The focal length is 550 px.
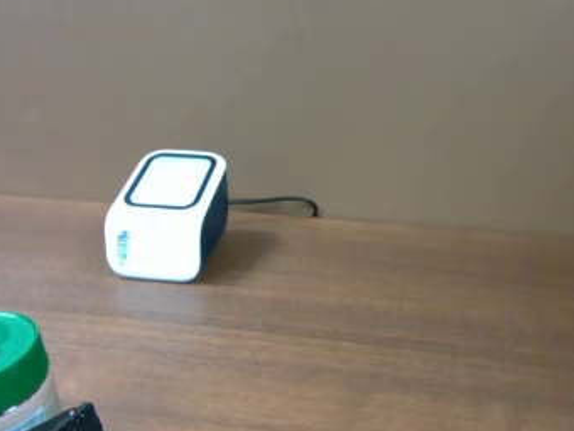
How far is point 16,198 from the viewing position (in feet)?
2.360

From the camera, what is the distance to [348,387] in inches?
14.72

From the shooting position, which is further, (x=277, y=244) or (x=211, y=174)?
(x=277, y=244)

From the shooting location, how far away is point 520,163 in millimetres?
567

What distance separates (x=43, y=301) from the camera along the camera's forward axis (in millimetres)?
496

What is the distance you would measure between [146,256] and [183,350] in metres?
0.119

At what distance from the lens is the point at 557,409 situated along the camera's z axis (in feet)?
1.121

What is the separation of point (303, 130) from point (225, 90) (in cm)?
9.4

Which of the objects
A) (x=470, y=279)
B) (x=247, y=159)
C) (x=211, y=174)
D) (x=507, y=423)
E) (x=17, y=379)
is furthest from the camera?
(x=247, y=159)

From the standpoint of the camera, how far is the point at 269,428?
0.344 meters

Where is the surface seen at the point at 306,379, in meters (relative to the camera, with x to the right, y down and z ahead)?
(0.015, 0.116, 0.386)

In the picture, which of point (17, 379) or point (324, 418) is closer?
point (17, 379)

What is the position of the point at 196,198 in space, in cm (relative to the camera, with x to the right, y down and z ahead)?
(-8.0, -1.5, 52.1)

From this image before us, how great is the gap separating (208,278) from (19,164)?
33.6 centimetres

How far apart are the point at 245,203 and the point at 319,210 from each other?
0.088 metres

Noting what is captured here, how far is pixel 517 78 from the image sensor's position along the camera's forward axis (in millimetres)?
534

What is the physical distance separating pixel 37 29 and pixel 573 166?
595 mm

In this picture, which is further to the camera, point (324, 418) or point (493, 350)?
point (493, 350)

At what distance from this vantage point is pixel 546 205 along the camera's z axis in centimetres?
57.8

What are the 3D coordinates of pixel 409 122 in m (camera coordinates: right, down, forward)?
(0.132, -0.099, 0.579)

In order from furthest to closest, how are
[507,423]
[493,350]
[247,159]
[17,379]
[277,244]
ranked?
[247,159]
[277,244]
[493,350]
[507,423]
[17,379]

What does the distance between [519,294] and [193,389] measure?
11.55 inches

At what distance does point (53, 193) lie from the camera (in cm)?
71.9
